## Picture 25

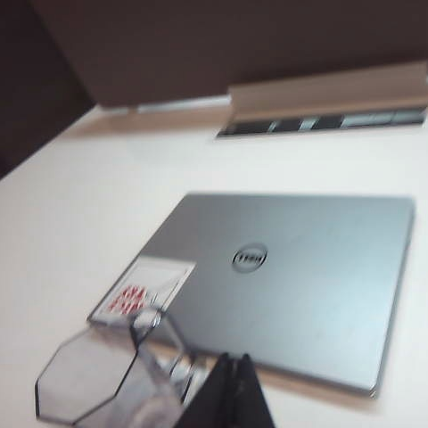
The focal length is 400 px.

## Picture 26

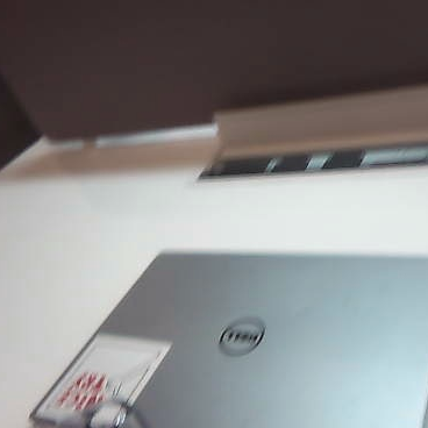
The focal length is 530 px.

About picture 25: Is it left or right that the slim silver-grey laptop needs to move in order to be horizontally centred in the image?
left
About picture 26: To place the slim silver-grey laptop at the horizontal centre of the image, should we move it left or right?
left
